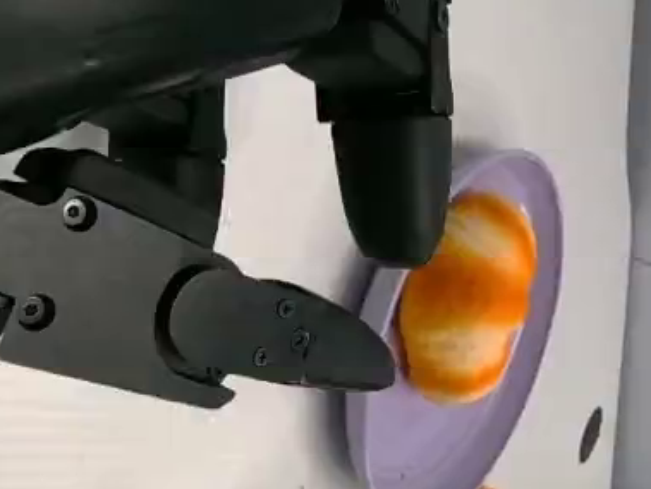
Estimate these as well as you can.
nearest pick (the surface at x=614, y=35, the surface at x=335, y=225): The surface at x=335, y=225.
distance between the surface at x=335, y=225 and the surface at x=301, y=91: 0.057 m.
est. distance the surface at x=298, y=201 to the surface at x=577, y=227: 0.295 m.
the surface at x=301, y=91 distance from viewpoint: 0.232 m.
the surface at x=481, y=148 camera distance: 0.336 m.
